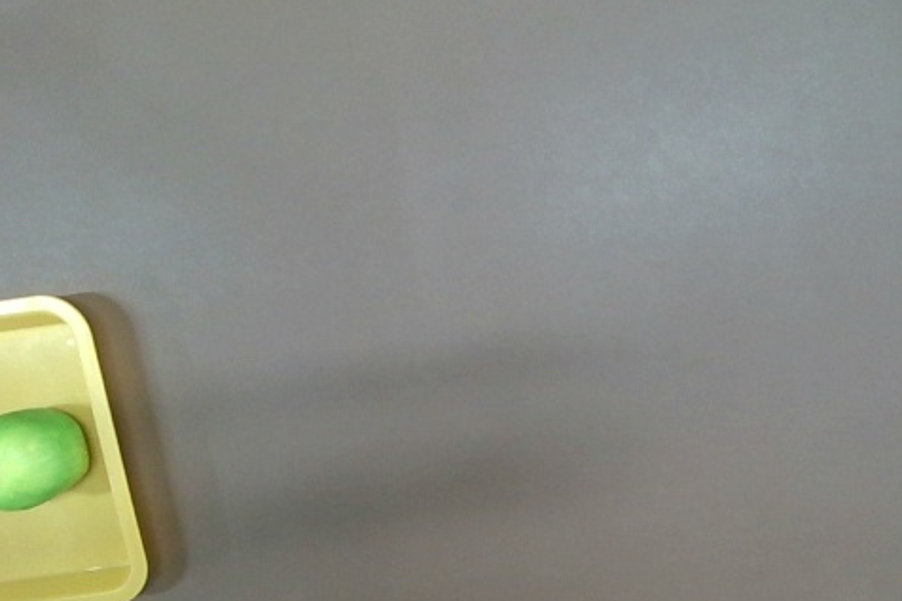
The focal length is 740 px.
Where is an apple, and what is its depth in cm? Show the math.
Pixel: (25, 455)
Opposite edges: (7, 413), (37, 505)
Size in pixels = √((37 - 7)² + (505 - 413)²) = 97 px
Actual size ≈ 7.5 cm
Depth = focal length · actual size / size in pixels = 740 · 7.5 / 97 = 57.2 cm
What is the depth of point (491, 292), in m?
0.591
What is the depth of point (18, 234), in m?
0.590
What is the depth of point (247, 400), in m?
0.611
